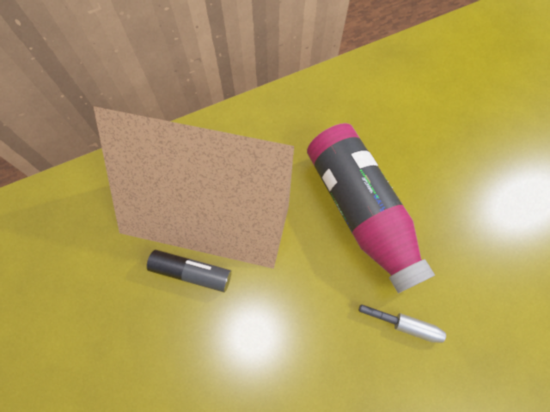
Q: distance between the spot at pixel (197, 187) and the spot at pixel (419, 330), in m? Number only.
0.20
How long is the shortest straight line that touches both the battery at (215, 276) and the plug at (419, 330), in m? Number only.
0.10
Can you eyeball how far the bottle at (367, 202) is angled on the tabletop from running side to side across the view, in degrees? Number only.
66
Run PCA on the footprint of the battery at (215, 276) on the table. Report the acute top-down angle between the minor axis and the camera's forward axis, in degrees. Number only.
15
